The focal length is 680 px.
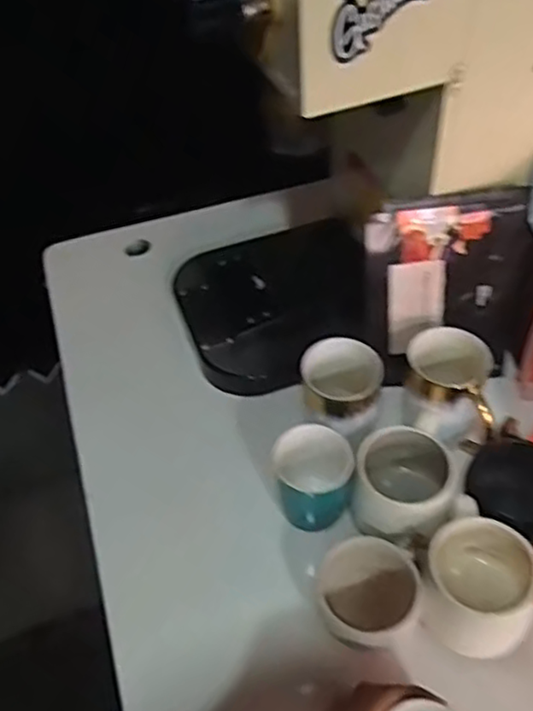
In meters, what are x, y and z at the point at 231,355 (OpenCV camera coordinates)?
(-0.036, 0.000, 0.695)

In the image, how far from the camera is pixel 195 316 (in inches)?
28.90

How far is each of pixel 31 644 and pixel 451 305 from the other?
1165 mm

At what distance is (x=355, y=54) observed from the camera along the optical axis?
1.527 ft

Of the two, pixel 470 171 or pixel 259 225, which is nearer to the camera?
pixel 470 171

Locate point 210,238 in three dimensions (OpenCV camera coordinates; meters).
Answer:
(-0.076, -0.158, 0.918)

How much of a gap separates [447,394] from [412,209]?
16.4cm

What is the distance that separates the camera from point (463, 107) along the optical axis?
53.1 centimetres

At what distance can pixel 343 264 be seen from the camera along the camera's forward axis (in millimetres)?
693

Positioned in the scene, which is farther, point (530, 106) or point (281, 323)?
point (281, 323)

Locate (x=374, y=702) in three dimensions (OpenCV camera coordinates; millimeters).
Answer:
(66, 212, 423)

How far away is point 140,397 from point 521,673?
1.349 ft

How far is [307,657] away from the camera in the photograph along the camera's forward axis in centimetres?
51.7

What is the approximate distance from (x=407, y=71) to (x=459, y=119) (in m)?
0.071

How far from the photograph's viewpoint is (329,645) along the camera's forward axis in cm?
51.7

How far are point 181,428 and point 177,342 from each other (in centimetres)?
9.0

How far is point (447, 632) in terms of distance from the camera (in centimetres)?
49.9

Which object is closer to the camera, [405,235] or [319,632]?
[319,632]

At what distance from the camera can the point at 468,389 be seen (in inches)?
22.82

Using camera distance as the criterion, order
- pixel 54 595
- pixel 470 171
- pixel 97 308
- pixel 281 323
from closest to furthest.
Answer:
1. pixel 470 171
2. pixel 281 323
3. pixel 97 308
4. pixel 54 595

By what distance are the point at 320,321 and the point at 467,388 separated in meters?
0.175

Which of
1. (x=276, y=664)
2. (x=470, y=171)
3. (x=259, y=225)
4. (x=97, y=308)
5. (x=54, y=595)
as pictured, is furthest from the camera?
(x=54, y=595)

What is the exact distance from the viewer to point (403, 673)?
1.649 ft
